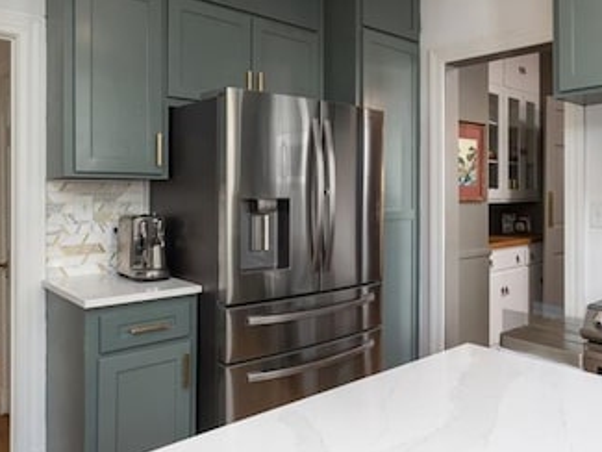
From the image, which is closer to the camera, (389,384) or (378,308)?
(389,384)

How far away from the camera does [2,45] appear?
9.84 ft

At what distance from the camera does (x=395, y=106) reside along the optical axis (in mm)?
3231

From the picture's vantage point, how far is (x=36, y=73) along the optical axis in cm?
264

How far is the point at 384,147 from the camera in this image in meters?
3.04

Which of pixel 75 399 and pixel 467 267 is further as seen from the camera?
pixel 467 267

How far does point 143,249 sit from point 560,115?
398cm

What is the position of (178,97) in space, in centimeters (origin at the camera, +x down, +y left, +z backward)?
(-62, 57, -274)

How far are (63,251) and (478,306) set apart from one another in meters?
2.68

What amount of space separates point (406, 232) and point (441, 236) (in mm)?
218

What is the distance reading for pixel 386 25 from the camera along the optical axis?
3.15 m

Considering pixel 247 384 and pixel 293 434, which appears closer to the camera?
pixel 293 434

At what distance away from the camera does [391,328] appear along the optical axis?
324 centimetres

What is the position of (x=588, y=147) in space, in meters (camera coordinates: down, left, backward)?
(-0.38, -1.38, -2.48)

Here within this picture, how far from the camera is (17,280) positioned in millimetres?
2694

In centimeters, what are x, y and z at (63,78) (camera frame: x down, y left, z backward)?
(-63, 99, -250)

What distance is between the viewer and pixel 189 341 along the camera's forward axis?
2476mm

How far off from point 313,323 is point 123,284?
2.80ft

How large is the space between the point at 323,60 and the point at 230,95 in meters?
1.13

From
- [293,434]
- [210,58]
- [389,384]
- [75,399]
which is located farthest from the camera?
[210,58]

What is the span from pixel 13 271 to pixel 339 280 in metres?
1.46

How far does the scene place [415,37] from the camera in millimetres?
3311

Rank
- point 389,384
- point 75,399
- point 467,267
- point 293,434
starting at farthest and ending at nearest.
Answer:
1. point 467,267
2. point 75,399
3. point 389,384
4. point 293,434
